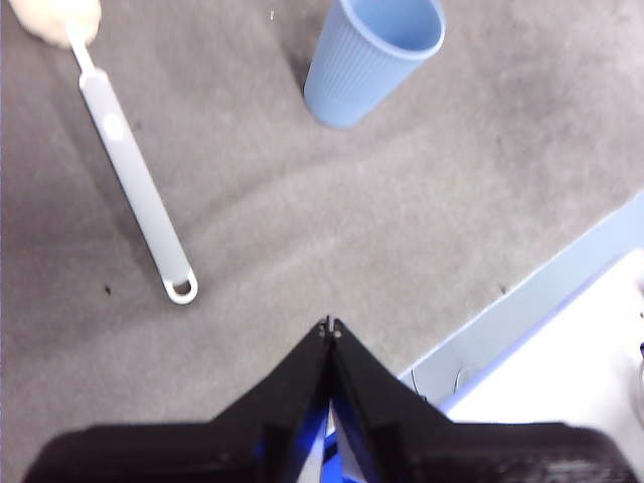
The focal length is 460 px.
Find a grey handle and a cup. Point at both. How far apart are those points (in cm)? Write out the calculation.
Grey handle: pixel (104, 106), depth: about 30.7 cm
Cup: pixel (374, 40), depth: about 29.6 cm
Gap in the image plane: about 18.4 cm
Depth gap = 30.7 - 29.6 = 1.1 cm
Total distance = sqrt(gap in the image plane^2 + depth gap^2) = sqrt(18.4^2 + 1.1^2) = 18.4 cm
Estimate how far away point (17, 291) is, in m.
0.268
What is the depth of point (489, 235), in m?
0.433
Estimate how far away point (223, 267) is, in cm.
32.2
